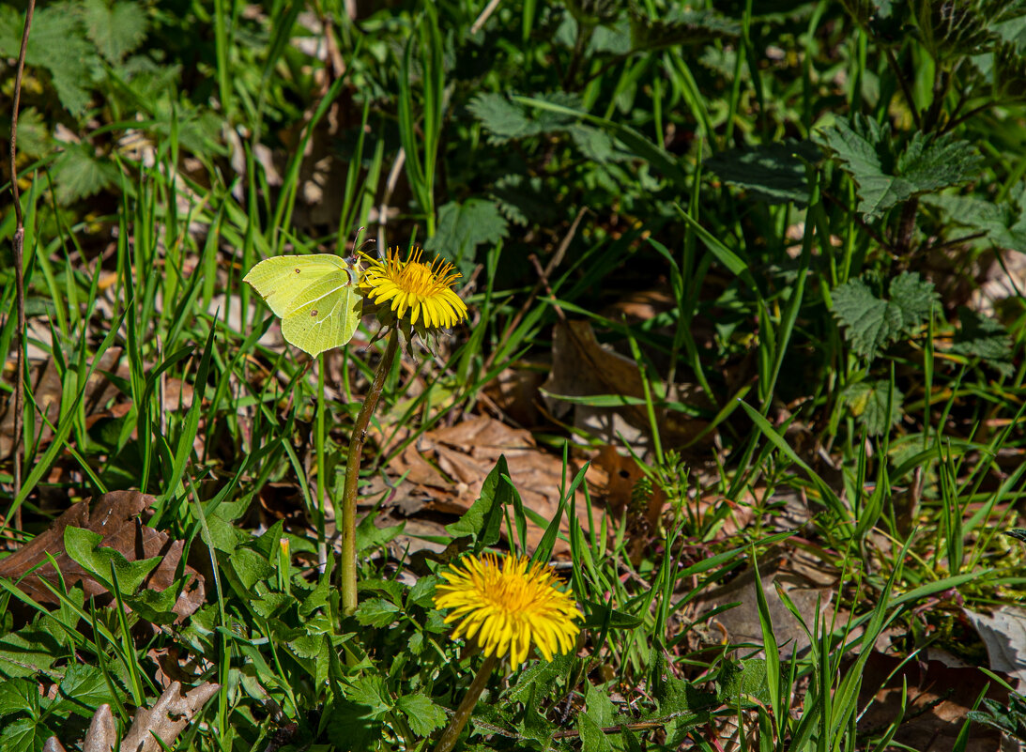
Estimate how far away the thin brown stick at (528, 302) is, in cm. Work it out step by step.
Endpoints: (587, 207), (487, 370)
True span ≈ 5.9 cm
Span in pixels = √((587 − 487)² + (370 − 207)²) = 191 px
Focal length ≈ 7970 px
Depth = focal length × true span ÷ span in pixels = 7970 × 5.9 ÷ 191 = 246.2 cm
